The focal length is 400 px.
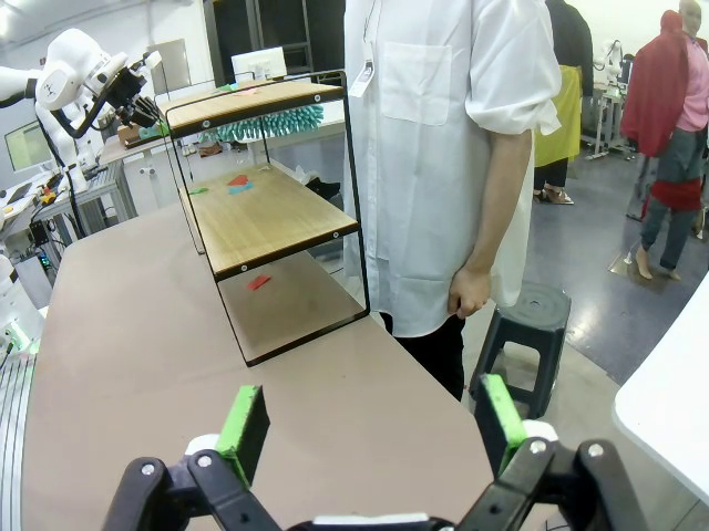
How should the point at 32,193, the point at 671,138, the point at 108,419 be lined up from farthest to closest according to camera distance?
the point at 32,193, the point at 671,138, the point at 108,419

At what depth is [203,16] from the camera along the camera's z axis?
17.375 feet

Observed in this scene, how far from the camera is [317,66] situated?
7.001 m

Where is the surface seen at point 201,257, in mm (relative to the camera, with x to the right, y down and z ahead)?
(-340, -41, 836)

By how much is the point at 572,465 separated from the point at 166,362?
600 millimetres

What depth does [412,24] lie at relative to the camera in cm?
54.5

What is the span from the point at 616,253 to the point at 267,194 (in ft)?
7.401

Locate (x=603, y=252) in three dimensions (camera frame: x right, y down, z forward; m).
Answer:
(1.508, -0.141, 2.104)

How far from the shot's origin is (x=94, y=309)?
2.310ft

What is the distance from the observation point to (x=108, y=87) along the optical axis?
64.6 centimetres

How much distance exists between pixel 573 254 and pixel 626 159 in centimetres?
244.7

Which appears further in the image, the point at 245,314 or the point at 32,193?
the point at 32,193

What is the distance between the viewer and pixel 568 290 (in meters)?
1.863

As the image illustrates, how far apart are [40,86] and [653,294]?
101.34 inches

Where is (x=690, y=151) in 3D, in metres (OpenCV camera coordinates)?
(1.653, -0.616, 1.391)

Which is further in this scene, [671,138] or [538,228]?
[538,228]

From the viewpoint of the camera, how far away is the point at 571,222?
8.029ft

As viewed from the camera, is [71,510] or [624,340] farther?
[624,340]

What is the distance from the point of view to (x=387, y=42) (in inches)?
23.45

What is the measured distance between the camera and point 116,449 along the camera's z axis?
1.407 ft

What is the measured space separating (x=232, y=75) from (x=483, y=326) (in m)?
6.302

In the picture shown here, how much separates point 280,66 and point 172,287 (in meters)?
5.215

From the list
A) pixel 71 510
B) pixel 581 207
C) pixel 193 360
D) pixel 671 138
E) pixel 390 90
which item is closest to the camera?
pixel 71 510
